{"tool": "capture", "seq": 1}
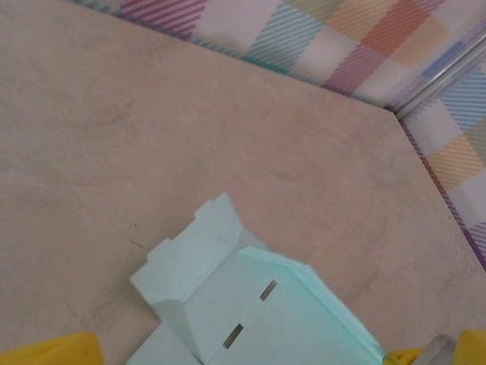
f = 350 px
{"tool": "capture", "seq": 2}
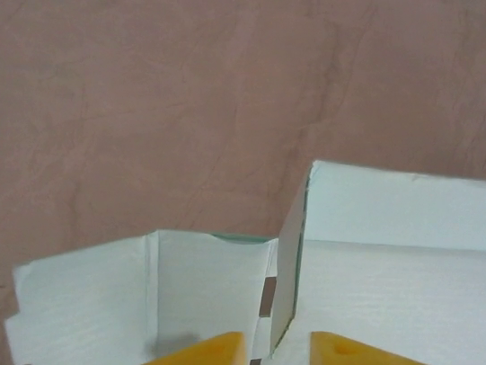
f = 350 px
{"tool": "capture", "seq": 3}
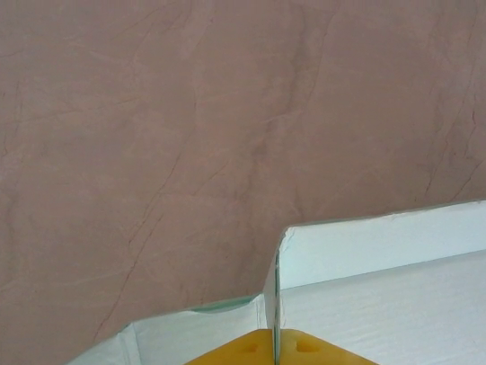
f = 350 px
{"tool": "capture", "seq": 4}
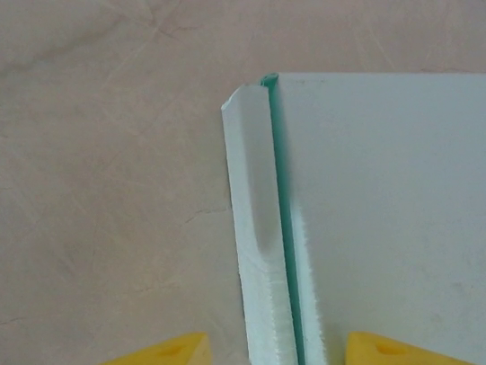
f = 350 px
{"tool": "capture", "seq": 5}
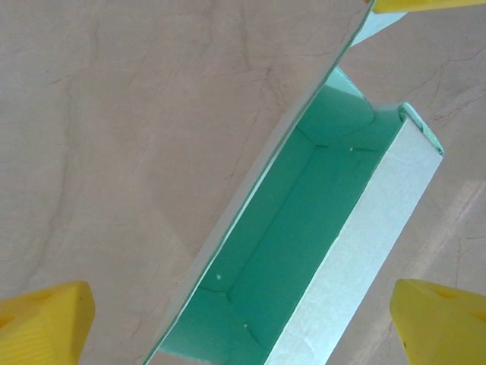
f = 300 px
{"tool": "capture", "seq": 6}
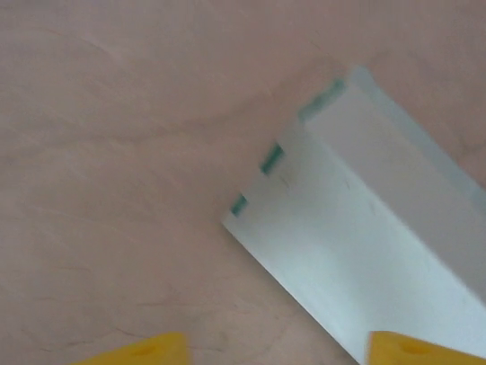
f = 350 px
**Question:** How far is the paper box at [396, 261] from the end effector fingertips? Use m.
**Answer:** Approximately 0.075 meters.

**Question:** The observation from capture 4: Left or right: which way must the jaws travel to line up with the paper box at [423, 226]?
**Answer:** Right, no doubt.

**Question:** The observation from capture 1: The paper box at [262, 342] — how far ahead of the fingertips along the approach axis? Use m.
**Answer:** Around 0.137 meters forward.

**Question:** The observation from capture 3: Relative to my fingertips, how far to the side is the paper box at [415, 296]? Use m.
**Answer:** About 0.056 meters to the right, I think.

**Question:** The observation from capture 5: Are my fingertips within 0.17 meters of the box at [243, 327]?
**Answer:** yes

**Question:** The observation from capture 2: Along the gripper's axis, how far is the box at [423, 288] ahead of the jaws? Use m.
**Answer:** Estimated 0.050 meters.

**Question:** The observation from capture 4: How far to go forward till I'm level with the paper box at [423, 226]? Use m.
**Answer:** 0.040 meters forward.

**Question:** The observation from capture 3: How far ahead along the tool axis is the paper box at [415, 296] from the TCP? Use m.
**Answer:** Around 0.045 meters to go.

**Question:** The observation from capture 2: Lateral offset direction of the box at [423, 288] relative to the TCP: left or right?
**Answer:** Confirmed: right.

